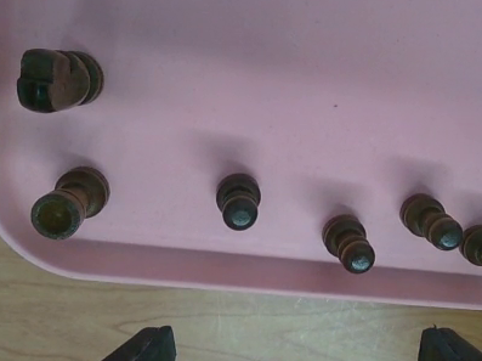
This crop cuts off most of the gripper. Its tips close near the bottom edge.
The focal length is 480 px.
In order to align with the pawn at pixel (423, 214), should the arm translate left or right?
right

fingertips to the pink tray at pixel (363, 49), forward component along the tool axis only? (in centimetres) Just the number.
9.8

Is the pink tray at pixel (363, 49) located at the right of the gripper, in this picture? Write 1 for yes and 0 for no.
1

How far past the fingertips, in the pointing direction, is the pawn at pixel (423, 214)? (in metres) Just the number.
0.080

